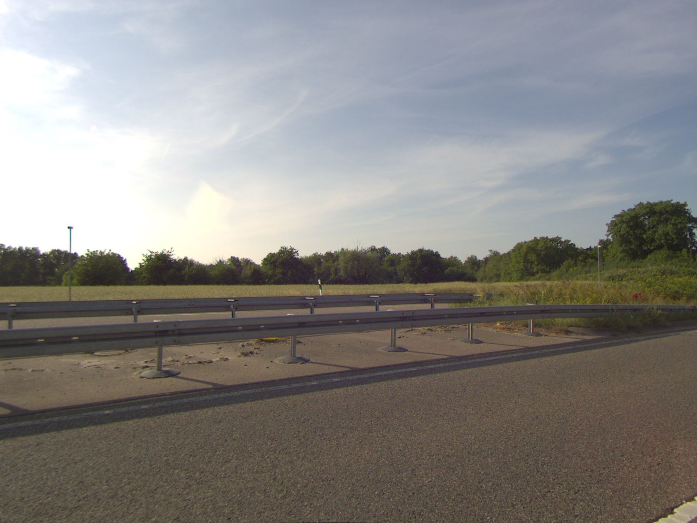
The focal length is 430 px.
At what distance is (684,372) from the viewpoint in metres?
6.20

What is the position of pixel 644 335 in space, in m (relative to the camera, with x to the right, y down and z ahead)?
(6.35, 1.53, 9.41)

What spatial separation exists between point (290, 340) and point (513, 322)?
19.4ft

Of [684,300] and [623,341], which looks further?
[684,300]

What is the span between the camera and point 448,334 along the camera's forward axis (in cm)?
905

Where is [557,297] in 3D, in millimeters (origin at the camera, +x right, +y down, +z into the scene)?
(5811, 971, 12165)

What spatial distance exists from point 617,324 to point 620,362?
14.0 feet

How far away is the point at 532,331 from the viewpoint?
9688 mm

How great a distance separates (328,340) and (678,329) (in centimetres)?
855

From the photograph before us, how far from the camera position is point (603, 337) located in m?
9.07

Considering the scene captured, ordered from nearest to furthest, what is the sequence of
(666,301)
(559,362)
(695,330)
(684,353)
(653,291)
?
(559,362), (684,353), (695,330), (666,301), (653,291)

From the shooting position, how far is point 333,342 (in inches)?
315

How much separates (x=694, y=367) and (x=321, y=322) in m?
5.58

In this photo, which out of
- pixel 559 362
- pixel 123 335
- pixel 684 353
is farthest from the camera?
pixel 684 353

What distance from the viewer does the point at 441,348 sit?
24.7 ft

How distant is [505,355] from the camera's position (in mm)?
7101

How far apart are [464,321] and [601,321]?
3.98 meters

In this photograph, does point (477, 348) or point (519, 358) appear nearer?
point (519, 358)

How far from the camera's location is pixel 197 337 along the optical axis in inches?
221

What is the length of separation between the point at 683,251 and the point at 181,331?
90.7m

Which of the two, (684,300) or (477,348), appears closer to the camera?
(477,348)

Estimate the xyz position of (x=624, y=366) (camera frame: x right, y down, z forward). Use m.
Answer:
(4.08, 1.49, 6.50)

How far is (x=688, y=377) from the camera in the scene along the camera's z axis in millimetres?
6038
